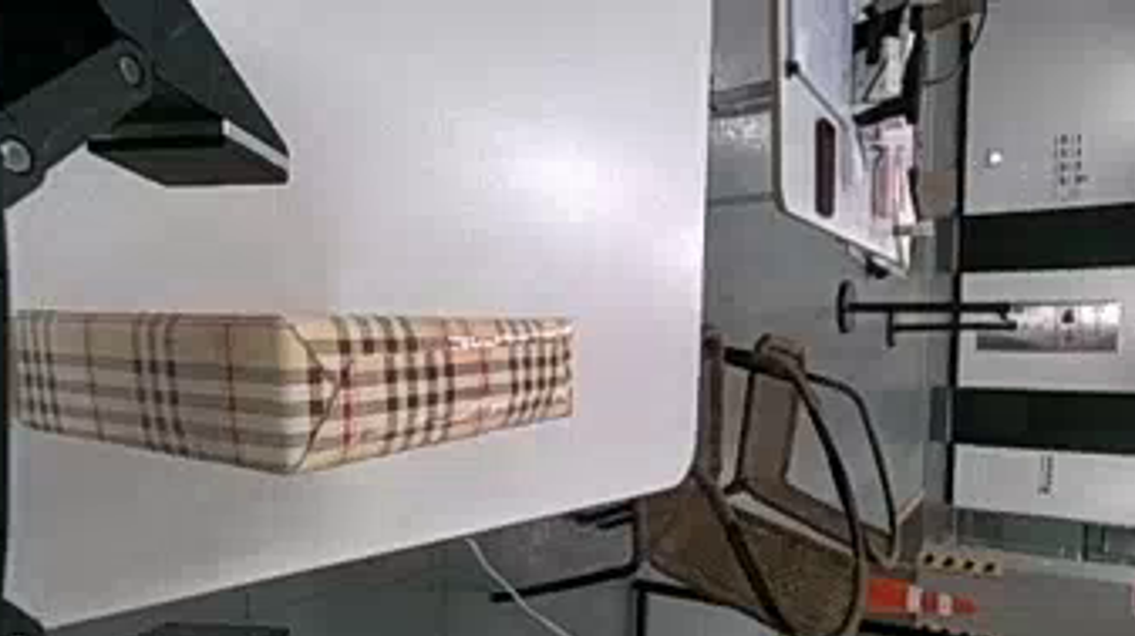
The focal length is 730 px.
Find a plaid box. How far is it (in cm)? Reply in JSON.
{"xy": [274, 395], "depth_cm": 13.6}
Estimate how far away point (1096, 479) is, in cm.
867.1
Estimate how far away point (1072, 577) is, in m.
6.723
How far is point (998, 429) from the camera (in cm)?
917.3
